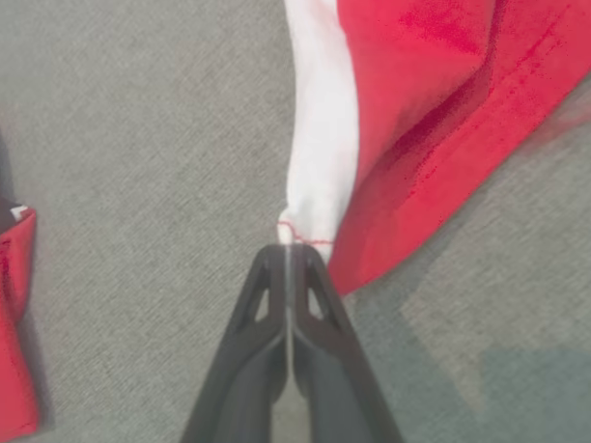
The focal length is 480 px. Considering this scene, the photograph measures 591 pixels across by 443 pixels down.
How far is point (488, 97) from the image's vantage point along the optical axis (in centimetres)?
15.2

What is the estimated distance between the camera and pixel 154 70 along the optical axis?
8.37 inches

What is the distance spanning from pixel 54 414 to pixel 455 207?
0.19m

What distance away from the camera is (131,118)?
21.4cm

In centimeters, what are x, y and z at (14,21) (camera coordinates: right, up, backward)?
(-16.4, 11.6, -26.7)

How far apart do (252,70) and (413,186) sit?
0.273 ft

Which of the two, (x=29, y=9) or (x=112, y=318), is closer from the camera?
(x=112, y=318)

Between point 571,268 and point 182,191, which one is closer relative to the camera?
point 571,268

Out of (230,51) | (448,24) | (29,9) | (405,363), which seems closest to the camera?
(448,24)

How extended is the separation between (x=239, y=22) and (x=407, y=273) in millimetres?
123

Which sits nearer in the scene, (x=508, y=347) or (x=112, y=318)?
(x=508, y=347)

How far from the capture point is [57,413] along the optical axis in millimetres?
212

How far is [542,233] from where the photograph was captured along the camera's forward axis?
0.15 m

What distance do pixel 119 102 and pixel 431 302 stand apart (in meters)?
0.16

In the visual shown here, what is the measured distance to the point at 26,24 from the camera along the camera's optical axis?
10.27 inches

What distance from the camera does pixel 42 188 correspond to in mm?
230

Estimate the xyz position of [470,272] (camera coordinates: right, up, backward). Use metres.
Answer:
(0.058, -0.017, -0.160)

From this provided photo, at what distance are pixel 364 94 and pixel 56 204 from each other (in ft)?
0.54

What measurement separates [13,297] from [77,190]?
0.187 ft

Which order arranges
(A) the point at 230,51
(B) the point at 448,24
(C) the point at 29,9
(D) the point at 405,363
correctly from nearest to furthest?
1. (B) the point at 448,24
2. (D) the point at 405,363
3. (A) the point at 230,51
4. (C) the point at 29,9

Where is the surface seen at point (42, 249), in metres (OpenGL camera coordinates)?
(-0.120, -0.013, -0.225)

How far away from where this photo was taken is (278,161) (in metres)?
0.18

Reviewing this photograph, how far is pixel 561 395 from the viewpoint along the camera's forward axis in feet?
0.50
